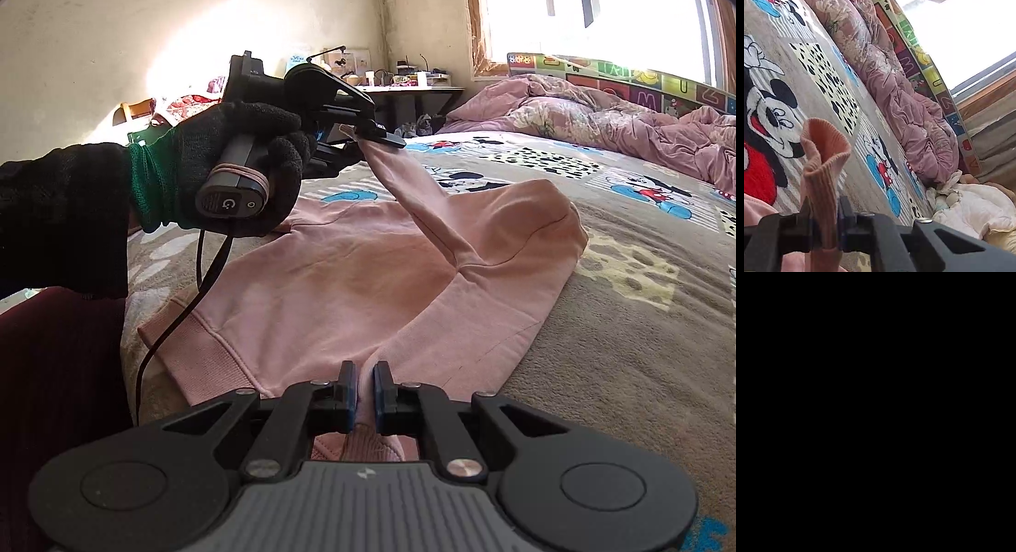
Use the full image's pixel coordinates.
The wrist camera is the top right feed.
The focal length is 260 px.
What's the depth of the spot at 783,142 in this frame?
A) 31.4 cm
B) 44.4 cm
A
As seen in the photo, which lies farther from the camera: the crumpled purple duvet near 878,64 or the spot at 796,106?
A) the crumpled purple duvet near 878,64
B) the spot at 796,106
A
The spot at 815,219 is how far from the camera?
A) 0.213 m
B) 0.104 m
B
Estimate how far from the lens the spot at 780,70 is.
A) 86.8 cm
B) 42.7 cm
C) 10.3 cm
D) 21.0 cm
B
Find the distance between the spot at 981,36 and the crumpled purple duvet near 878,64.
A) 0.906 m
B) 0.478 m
A
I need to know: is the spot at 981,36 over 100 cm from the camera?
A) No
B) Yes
B
